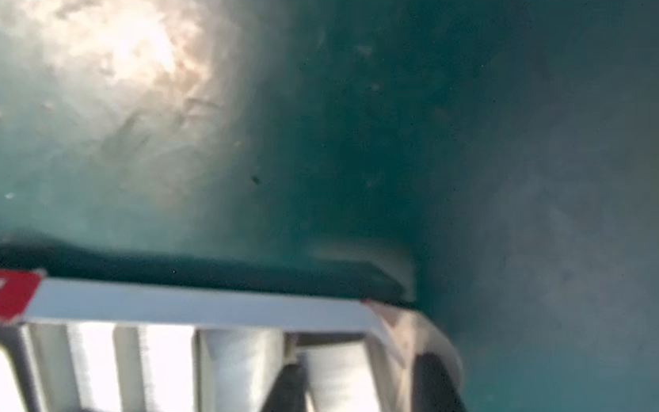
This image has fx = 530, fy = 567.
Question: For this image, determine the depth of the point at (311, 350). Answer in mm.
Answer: 95mm

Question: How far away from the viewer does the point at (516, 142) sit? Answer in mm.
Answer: 79mm

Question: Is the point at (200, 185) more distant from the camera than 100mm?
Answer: no

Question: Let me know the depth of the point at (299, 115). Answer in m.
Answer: 0.078m

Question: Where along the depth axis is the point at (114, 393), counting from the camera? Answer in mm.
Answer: 106mm

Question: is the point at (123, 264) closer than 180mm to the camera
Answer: yes

